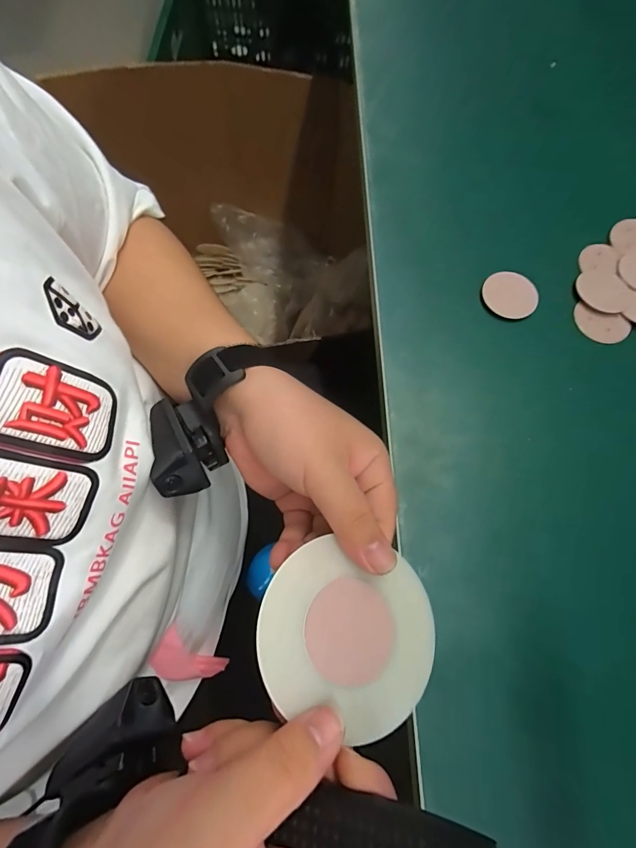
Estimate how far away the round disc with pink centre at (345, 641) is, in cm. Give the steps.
Edges: (345, 556), (345, 745)
Actual size ≈ 9.0 cm
Size in the image = 745 - 556 = 189 px
Focal length ≈ 390 px
Depth = focal length × actual size / size in the image = 390 × 9.0 / 189 = 18.6 cm
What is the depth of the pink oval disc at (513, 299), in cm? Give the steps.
Edges: (480, 295), (539, 295)
Actual size ≈ 4.8 cm
Size in the image = 539 - 480 = 59 px
Depth = focal length × actual size / size in the image = 390 × 4.8 / 59 = 31.7 cm
